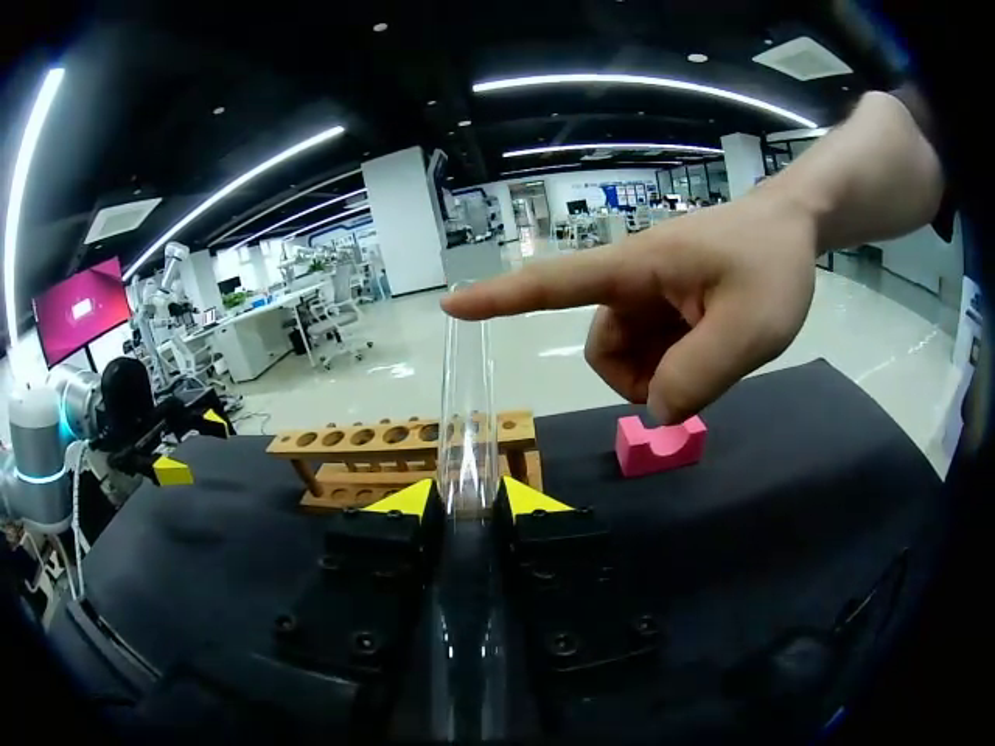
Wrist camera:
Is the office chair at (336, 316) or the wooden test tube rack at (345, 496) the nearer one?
the wooden test tube rack
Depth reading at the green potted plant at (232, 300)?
about 134.7 in
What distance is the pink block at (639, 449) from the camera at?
about 9.6 in
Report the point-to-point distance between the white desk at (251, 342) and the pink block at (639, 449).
about 158.9 in
